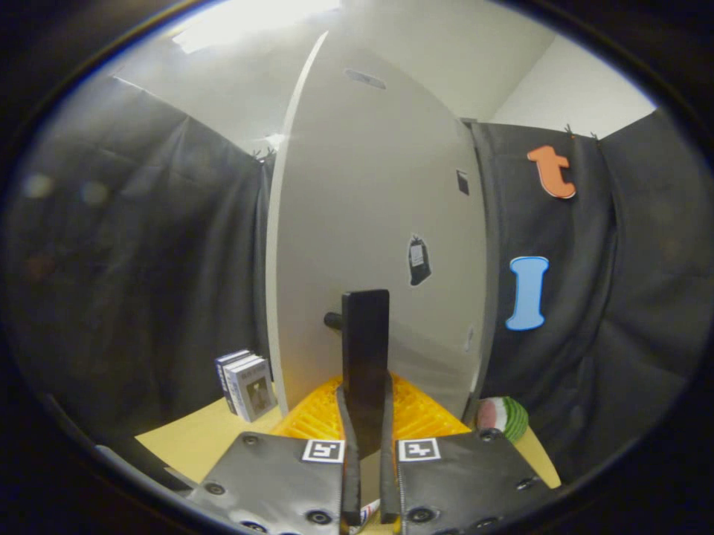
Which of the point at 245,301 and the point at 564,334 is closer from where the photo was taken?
the point at 564,334

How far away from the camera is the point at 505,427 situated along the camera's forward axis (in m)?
0.412

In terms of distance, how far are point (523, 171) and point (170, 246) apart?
1273 millimetres

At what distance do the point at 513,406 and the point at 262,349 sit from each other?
1077mm

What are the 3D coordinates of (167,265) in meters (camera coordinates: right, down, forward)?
(-0.663, -0.017, 0.662)

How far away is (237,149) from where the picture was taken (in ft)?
3.121

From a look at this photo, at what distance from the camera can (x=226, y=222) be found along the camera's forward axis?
94.3 centimetres

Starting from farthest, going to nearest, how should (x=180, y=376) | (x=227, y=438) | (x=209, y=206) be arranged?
(x=209, y=206) → (x=180, y=376) → (x=227, y=438)

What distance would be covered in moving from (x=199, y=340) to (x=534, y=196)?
4.444ft

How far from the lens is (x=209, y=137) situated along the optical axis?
0.766 metres

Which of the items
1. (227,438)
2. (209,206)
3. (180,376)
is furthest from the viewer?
(209,206)

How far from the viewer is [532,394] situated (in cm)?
62.4

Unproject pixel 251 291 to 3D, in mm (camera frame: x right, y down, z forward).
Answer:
(-505, 127, 1079)

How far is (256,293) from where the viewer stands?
108.6 centimetres

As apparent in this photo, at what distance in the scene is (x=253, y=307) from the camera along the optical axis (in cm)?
108.7

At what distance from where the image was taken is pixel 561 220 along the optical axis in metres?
0.590

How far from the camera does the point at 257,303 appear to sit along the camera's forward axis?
1.078 m

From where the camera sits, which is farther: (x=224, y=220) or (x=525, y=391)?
(x=224, y=220)

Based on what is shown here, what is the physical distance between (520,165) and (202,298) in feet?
4.285

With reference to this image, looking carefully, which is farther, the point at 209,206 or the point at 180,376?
the point at 209,206

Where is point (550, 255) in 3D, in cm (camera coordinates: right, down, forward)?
(63.7, -5.3, 61.9)

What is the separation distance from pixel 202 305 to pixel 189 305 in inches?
2.61

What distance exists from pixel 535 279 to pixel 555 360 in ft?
1.187
